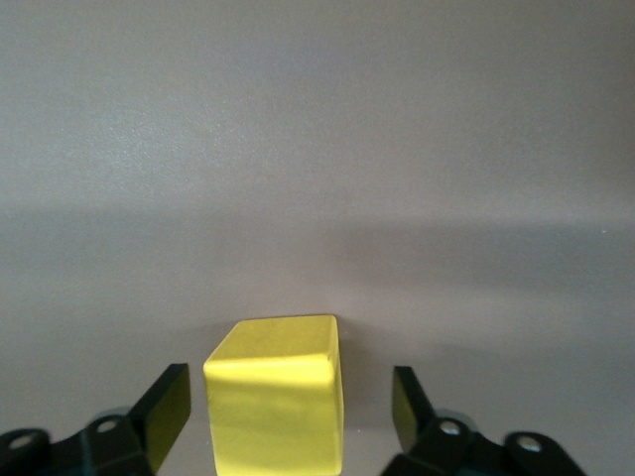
real distance the yellow block @ (x=277, y=397) to the spot at pixel (x=568, y=264) (millimeters)	144
far object the spot at pixel (x=2, y=264) vs the yellow block @ (x=277, y=397)	spot at pixel (x=2, y=264)
the spot at pixel (x=225, y=136) / the spot at pixel (x=583, y=258) distance (millimeters)	176
